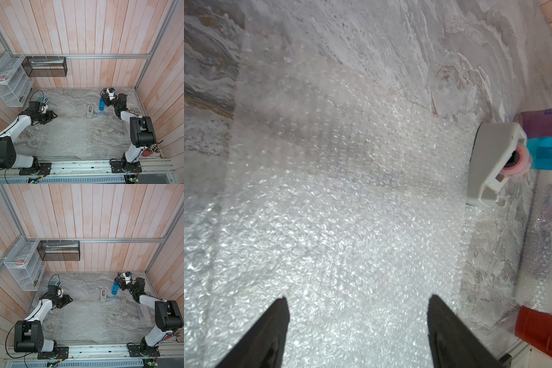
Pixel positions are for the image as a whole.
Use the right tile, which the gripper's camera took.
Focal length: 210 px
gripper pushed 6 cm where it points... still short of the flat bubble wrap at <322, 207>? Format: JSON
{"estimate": true}

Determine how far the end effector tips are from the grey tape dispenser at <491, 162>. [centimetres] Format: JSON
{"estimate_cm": 28.4}

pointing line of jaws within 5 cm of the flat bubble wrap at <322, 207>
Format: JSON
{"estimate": true}

